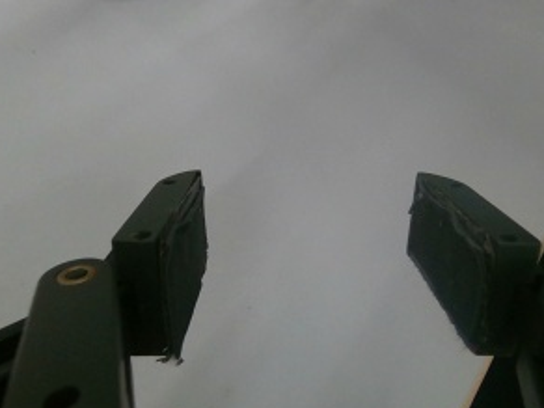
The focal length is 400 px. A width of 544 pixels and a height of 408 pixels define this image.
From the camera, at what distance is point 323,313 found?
0.184 meters

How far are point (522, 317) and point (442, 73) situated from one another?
0.232 metres

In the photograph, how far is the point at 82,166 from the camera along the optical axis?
0.192m

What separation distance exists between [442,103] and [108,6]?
8.34 inches

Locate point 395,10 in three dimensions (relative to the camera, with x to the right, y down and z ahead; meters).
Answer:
(0.089, -0.139, 0.288)

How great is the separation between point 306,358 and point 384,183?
0.339ft

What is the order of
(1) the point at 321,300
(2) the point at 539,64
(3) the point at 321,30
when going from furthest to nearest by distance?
1. (2) the point at 539,64
2. (3) the point at 321,30
3. (1) the point at 321,300

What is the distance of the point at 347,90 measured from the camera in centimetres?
24.6

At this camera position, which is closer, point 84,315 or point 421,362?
point 84,315

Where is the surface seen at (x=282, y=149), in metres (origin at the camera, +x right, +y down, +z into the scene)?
(0.006, -0.029, 0.218)

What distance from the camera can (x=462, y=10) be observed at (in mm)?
304

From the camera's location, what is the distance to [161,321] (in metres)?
0.081

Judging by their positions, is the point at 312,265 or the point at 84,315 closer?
the point at 84,315

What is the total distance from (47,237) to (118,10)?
0.142m

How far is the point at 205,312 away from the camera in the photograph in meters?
0.174

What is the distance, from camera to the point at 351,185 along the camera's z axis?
0.711ft

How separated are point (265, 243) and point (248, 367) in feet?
0.185

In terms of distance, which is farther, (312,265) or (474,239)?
(312,265)

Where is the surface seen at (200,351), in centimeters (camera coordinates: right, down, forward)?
(-3.0, 6.1, 16.7)

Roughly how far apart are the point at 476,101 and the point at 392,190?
4.02 inches

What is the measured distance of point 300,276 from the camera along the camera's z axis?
18.9 cm

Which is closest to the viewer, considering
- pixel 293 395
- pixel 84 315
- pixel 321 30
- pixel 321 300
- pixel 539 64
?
pixel 84 315

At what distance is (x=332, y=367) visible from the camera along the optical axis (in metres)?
0.174
